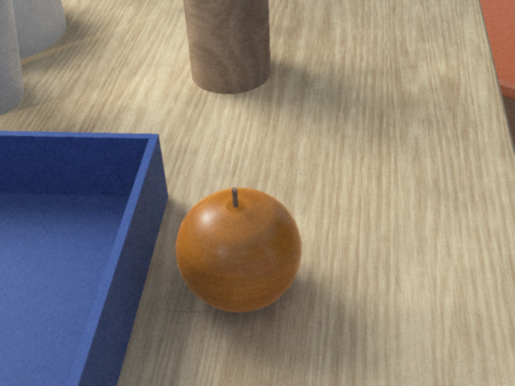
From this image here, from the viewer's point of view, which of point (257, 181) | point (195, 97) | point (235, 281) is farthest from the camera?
point (195, 97)

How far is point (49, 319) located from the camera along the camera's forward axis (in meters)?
0.352

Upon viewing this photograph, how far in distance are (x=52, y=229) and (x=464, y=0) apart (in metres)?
0.394

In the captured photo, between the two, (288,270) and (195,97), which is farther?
(195,97)

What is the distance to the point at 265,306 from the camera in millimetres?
357

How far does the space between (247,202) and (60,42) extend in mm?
310

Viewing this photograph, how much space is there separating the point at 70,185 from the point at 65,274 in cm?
6.5

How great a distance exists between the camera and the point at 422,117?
475mm

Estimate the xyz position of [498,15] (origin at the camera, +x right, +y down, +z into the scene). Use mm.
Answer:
(501, -369, 1497)

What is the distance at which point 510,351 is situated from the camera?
332 mm

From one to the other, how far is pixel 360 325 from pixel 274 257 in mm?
58

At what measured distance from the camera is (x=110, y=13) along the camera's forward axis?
1.994ft

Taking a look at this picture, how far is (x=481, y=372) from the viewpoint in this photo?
0.323m

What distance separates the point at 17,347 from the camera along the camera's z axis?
34.0 cm

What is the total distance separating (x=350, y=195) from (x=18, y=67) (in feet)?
0.815

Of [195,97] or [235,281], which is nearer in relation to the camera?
[235,281]

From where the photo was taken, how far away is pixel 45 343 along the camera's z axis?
0.341 metres

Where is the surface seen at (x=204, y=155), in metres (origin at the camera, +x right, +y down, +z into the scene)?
(-0.033, -0.024, 0.453)

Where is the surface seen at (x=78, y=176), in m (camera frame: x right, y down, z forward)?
(-0.103, -0.009, 0.414)

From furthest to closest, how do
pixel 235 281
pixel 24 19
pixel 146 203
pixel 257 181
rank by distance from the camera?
pixel 24 19 → pixel 257 181 → pixel 146 203 → pixel 235 281

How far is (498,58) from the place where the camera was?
136.8cm

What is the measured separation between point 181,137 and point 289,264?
0.167 m

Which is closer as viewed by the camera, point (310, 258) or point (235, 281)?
point (235, 281)
